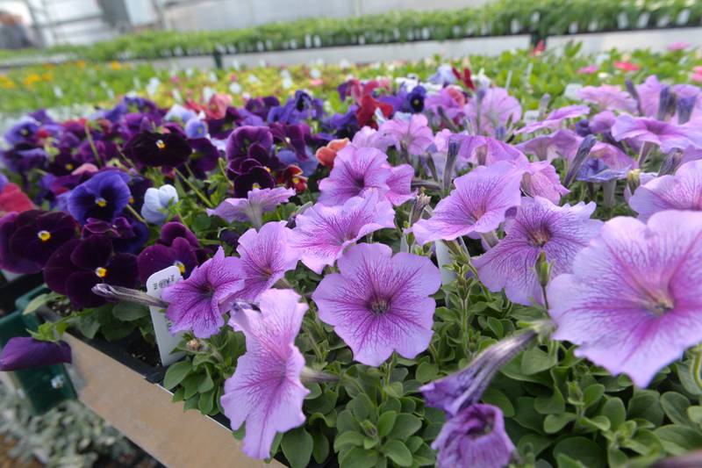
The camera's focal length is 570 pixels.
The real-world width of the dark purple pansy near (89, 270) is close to 7cm.
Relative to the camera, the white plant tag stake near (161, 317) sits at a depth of 37cm.
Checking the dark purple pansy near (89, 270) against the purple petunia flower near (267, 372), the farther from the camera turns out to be the dark purple pansy.
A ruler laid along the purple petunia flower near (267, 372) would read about 8cm.
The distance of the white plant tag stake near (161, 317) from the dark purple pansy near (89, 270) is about 8cm.
